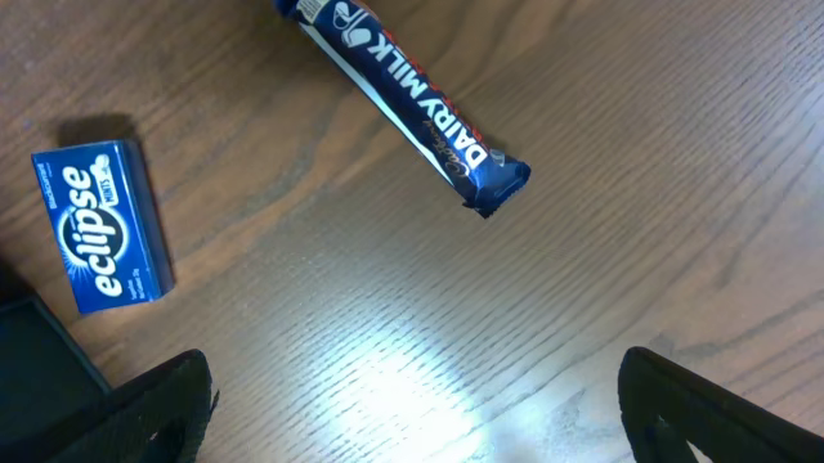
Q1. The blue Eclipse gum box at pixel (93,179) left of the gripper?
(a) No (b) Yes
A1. (b) Yes

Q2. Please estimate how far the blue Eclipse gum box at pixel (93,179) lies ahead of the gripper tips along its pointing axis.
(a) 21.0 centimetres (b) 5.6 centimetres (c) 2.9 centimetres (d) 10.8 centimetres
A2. (d) 10.8 centimetres

